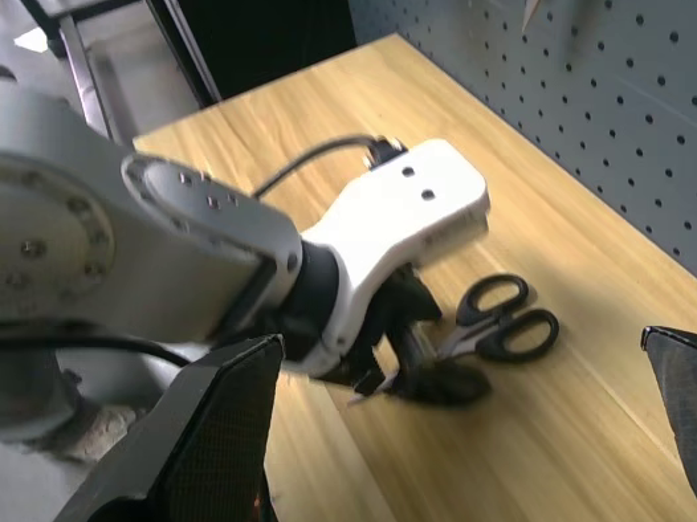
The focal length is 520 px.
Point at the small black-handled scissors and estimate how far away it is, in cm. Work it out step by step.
Pixel: (484, 331)
Endpoints: (456, 314), (556, 321)
Size in pixels = sqrt((556 - 456)**2 + (321 - 314)**2) = 100 px
Physical size ~ 6.2 cm
Distance from the camera = focal length * physical size / size in pixels = 520 * 6.2 / 100 = 32.2 cm
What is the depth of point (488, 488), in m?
0.28
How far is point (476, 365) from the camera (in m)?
0.32
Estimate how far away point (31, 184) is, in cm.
13.3
